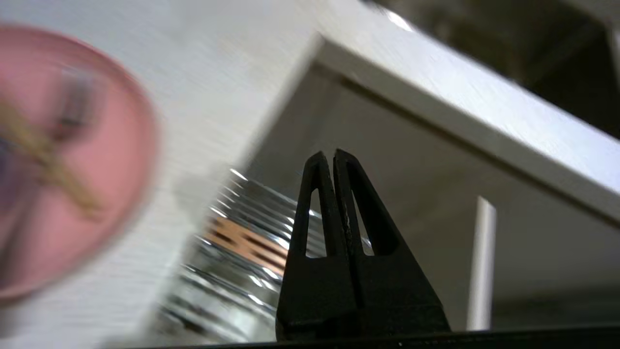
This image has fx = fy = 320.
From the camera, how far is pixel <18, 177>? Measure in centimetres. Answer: 19.9 centimetres.
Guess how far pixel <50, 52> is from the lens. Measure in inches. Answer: 9.3 inches.
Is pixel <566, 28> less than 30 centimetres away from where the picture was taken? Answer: No.
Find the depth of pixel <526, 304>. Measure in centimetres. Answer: 79.2 centimetres.
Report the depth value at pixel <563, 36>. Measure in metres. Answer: 0.644 metres.
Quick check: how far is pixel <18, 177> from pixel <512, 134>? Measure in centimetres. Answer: 45.3 centimetres.
